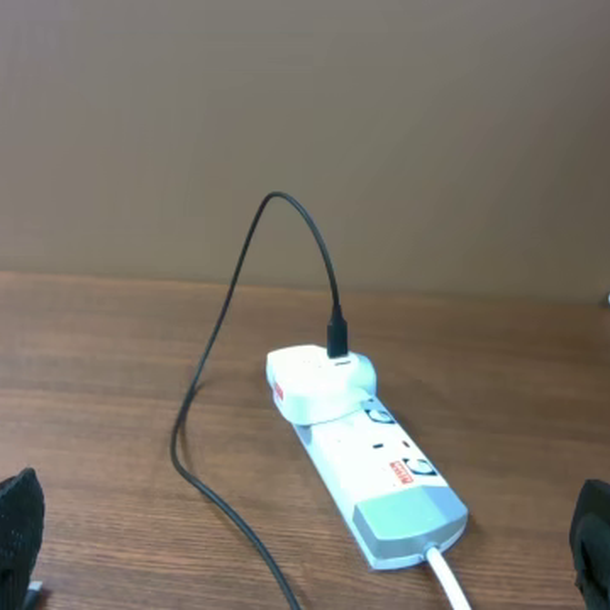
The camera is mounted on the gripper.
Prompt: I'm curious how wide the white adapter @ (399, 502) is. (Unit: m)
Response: ~0.063 m

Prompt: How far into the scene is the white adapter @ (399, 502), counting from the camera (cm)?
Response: ~31.1 cm

